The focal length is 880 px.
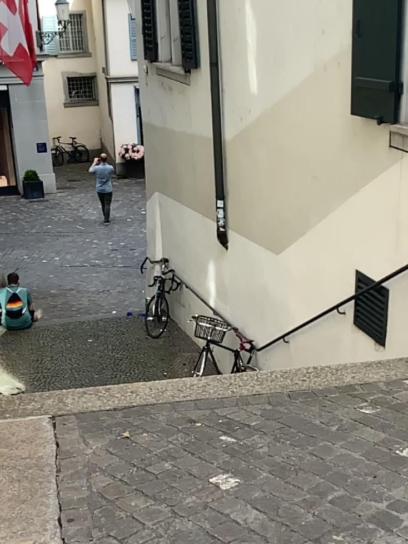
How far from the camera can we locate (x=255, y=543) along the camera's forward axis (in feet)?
8.94

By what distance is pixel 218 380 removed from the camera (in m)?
4.16

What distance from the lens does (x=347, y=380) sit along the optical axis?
4.04 metres

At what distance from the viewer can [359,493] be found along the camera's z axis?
3003 mm

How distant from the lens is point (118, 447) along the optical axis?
350 centimetres

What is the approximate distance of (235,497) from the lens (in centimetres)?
303
